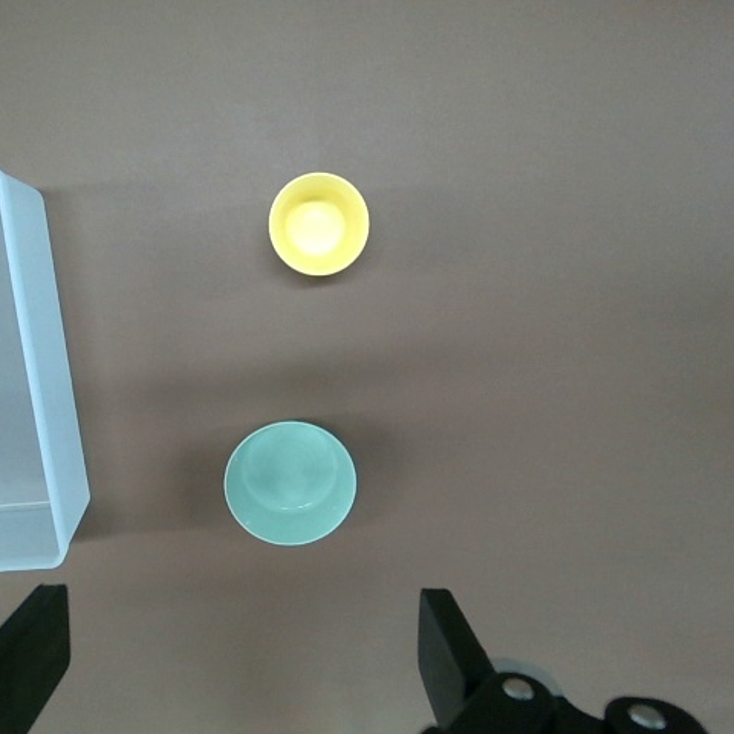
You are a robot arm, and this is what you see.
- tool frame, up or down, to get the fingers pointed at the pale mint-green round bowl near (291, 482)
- For pointing at the pale mint-green round bowl near (291, 482), the required vertical shift in the gripper frame is down.
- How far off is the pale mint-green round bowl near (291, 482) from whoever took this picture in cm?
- Measured from the camera, the pale mint-green round bowl near (291, 482) is 58.7 cm away.
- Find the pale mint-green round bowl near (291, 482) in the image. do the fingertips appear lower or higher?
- In the image, the fingertips appear lower than the pale mint-green round bowl near (291, 482).
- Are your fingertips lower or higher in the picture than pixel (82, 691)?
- The fingertips are higher in the picture.
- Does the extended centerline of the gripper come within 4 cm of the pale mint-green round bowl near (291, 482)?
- No.
